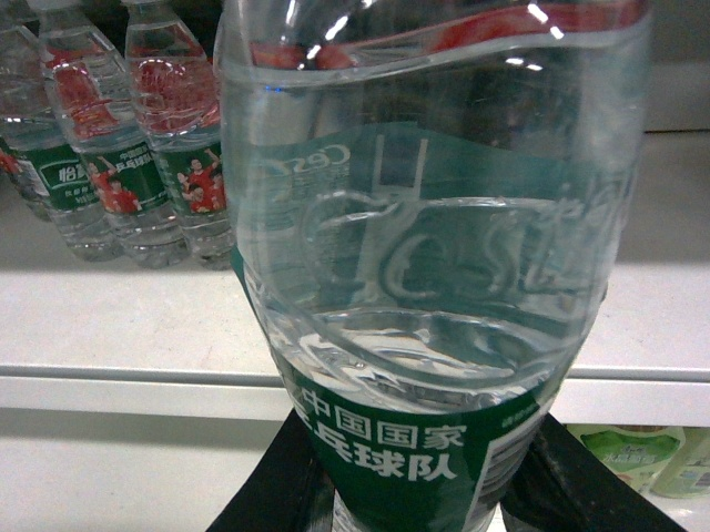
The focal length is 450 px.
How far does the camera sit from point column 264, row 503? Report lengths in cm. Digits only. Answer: 6.1
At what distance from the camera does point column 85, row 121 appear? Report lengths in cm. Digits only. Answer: 30.7
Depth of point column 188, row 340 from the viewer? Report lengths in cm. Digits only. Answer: 32.1
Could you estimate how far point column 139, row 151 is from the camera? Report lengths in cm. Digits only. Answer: 32.9
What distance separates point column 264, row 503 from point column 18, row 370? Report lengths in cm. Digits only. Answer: 34.0
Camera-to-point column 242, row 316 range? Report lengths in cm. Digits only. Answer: 33.7
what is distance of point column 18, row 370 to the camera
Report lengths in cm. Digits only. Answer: 31.1
